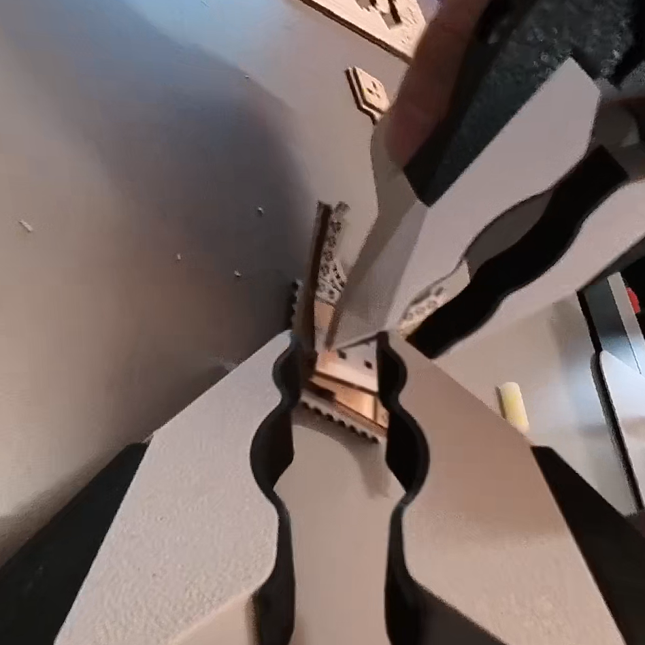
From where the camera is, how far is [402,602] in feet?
0.22

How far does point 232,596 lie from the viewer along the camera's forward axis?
6.5 centimetres

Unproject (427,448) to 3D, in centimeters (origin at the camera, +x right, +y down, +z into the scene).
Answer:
(1.8, 2.2, 9.1)

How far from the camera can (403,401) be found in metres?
0.10

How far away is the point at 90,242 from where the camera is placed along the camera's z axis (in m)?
0.15

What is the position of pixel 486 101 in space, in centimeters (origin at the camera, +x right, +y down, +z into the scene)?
(3.4, -4.4, 11.7)

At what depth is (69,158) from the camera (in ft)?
0.51

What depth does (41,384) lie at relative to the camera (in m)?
0.12

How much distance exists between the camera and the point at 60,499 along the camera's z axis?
11.4 centimetres

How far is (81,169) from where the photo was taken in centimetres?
15.8

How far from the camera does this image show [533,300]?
0.553ft
